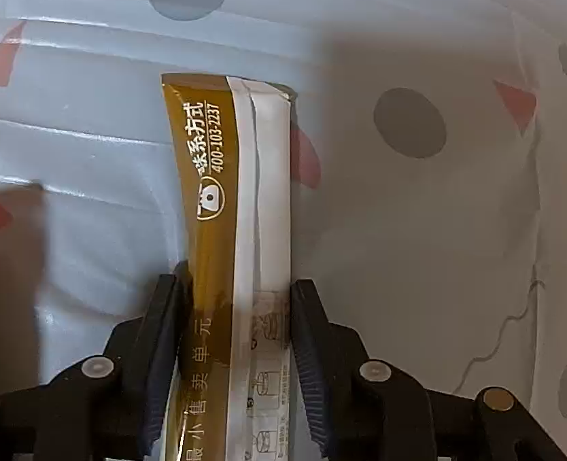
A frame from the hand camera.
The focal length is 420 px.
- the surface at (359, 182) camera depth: 14.3 centimeters
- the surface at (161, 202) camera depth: 12.5 centimeters
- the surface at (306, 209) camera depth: 13.6 centimeters
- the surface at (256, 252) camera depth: 11.8 centimeters
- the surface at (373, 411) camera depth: 7.5 centimeters
